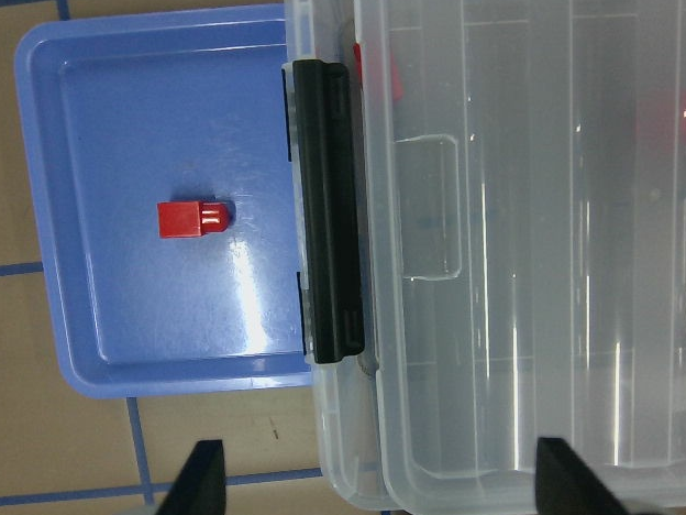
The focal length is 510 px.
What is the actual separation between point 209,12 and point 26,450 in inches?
18.17

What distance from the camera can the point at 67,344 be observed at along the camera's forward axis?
471 millimetres

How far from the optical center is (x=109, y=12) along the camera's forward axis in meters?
0.456

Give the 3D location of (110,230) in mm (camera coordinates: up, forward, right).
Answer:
(25, 481, -219)

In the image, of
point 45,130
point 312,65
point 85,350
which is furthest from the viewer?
point 85,350

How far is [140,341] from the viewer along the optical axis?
49.5cm

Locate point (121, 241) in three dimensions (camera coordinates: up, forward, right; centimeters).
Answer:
(1.5, 48.2, -20.9)

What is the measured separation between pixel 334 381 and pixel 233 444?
0.244 m

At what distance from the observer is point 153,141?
46.8cm

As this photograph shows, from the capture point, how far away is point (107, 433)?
510 millimetres

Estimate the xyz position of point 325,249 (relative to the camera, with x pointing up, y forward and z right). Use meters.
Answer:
(0.005, 0.305, -0.010)

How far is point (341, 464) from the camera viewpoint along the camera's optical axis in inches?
12.74

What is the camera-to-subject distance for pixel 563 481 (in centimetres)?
12.6

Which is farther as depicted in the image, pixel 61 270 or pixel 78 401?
pixel 78 401

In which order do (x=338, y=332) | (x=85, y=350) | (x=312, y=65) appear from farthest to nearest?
(x=85, y=350) > (x=338, y=332) > (x=312, y=65)

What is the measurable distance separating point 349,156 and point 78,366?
0.343m

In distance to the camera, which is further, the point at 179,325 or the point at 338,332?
the point at 179,325

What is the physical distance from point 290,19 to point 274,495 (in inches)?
17.41

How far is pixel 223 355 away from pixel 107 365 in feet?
0.372

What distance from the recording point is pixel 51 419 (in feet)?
1.671

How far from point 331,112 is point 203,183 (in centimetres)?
21.2

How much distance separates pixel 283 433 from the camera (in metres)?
0.507

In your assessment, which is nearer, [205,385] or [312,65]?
[312,65]
